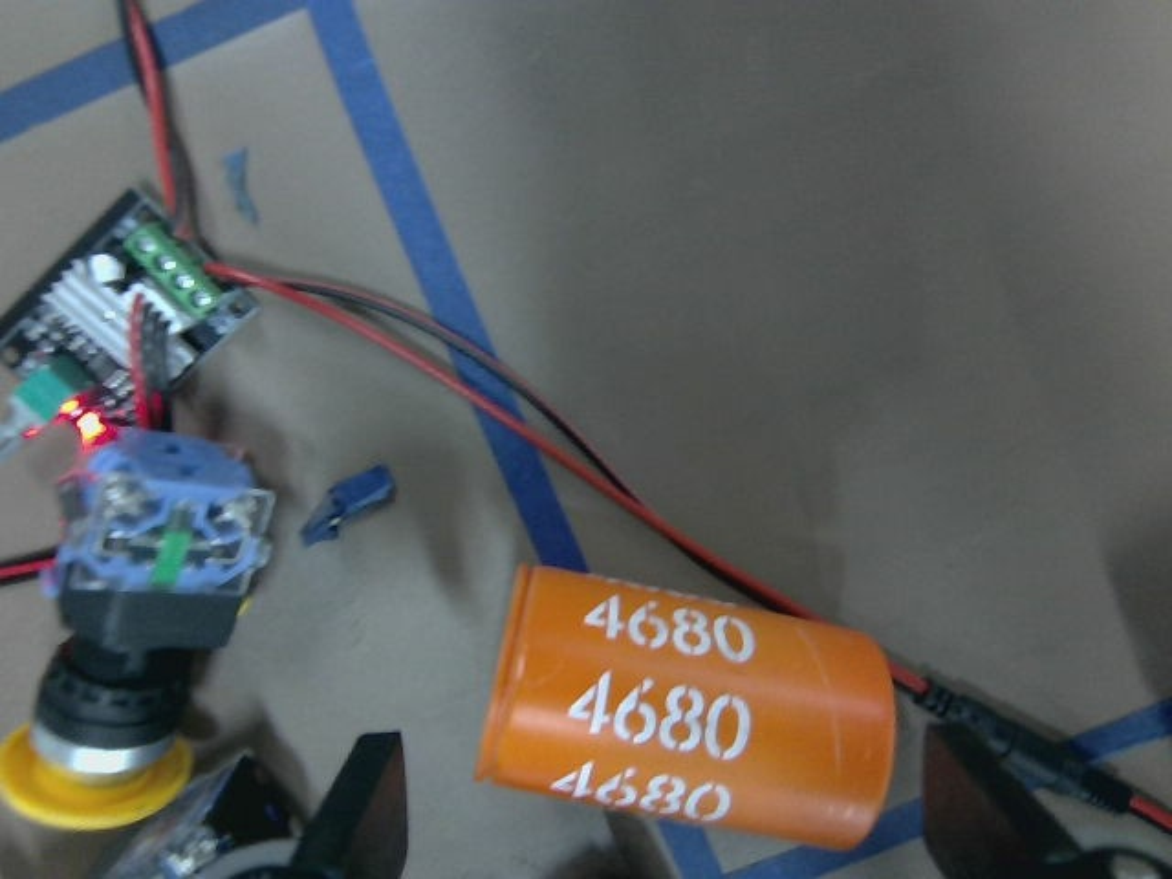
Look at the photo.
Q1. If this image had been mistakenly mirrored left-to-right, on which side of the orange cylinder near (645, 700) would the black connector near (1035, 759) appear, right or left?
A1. Left.

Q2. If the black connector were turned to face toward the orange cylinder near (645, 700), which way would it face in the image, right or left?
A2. Left.

